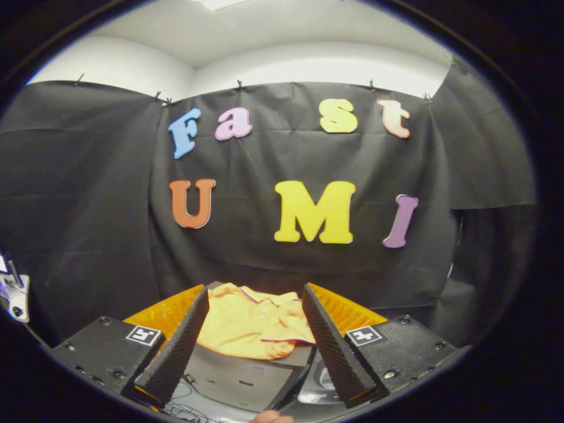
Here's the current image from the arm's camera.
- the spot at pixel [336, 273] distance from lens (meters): 0.850
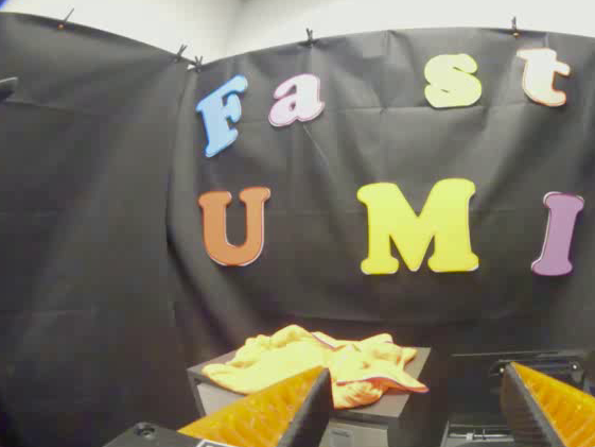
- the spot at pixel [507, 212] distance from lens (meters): 0.850
